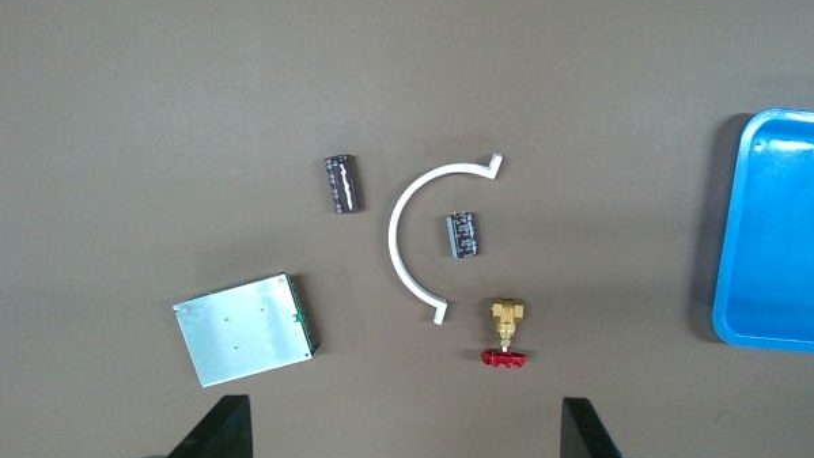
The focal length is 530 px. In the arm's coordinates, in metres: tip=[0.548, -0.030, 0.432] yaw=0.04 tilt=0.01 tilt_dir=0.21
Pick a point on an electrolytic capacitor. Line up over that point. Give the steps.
Electrolytic capacitor: at (340, 166)
Spot straight below the gripper: (426, 248)
Offset right in the image ≈ -0.091 m
Offset up in the image ≈ 0.095 m
Image right, in the arm's axes = (cos(yaw), sin(yaw)) = (cos(0.04), sin(0.04)) = (0.999, 0.040)
Image up, in the arm's axes = (-sin(yaw), cos(yaw)) = (-0.040, 0.999)
Move = offset right * image right + offset up * image up = -0.091 * (0.999, 0.040) + 0.095 * (-0.040, 0.999) = (-0.095, 0.091) m
Goal = tip + move = (0.548, -0.030) + (-0.095, 0.091) = (0.453, 0.061) m
Length of the move = sqrt((-0.095)^2 + 0.091^2) = 0.132 m
Lined up to begin with (within 0.02 m)? 0.132 >= 0.02, so no
